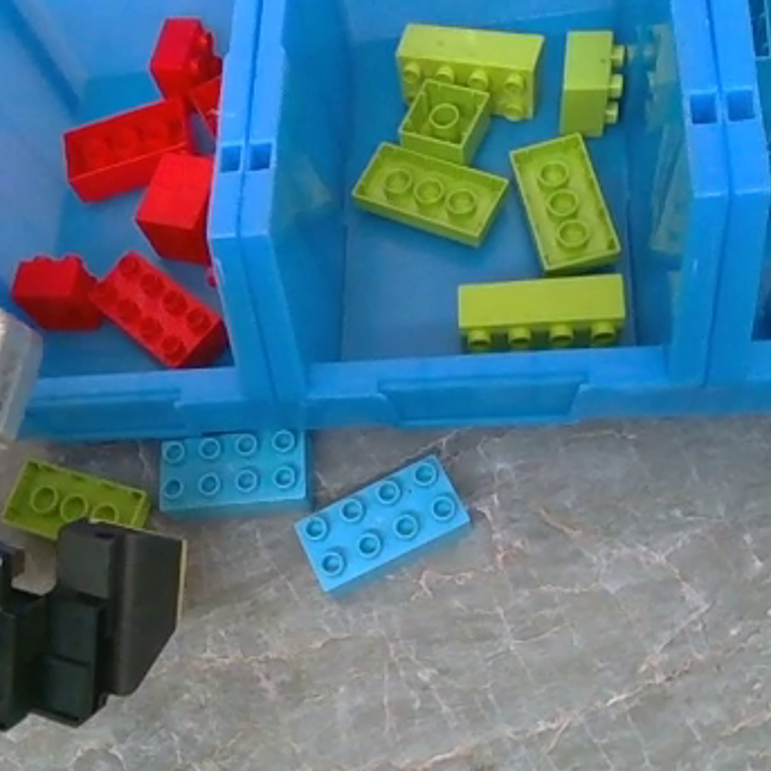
Input: If the yellow-green brick at (536, 313) drifted to the right in the image, would it gain clearance from the red plastic block at (138, 295)?
Output: yes
Input: Listing them left to right as the camera sees them, which should I name first, the light blue brick at (237, 470) or the yellow-green brick at (536, 313)?
Output: the light blue brick
Input: To make the centring error on the light blue brick at (237, 470) worse, should the camera be rotated right or left?
Output: right
